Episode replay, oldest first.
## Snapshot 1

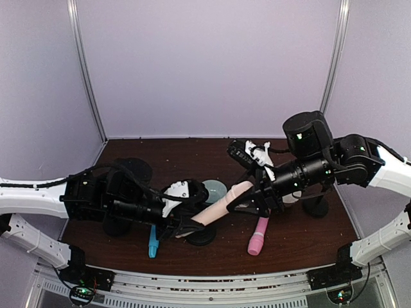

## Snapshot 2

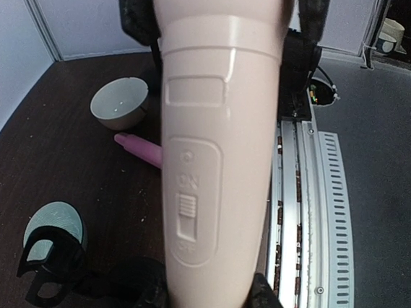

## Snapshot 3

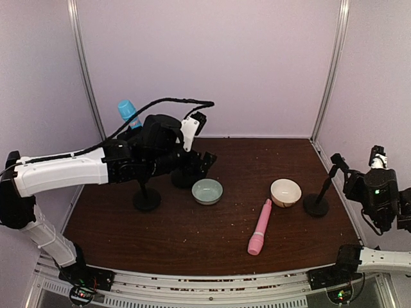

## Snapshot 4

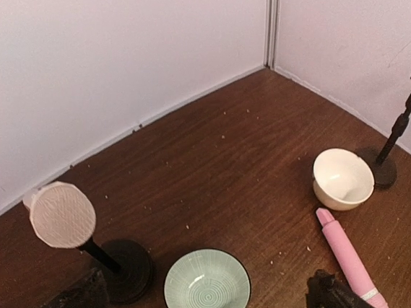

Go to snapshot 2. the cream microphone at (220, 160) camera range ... 58 millimeters
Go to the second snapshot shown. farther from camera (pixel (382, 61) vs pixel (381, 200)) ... pixel (382, 61)
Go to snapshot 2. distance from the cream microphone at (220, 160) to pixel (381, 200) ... 400 millimeters
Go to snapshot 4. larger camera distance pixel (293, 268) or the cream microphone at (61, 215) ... pixel (293, 268)
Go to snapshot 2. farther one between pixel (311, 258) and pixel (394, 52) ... pixel (394, 52)
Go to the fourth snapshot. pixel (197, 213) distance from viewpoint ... 416 millimeters
